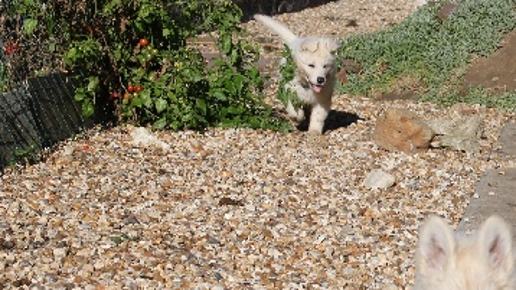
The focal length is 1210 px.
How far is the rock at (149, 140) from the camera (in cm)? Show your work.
Opposite edges: (130, 136), (168, 144)
Real span ~ 31.2 cm
Span in pixels = sqrt((168 - 130)**2 + (144 - 136)**2) = 39 px
Distance = focal length * real span / span in pixels = 1210 * 31.2 / 39 = 968.0 cm
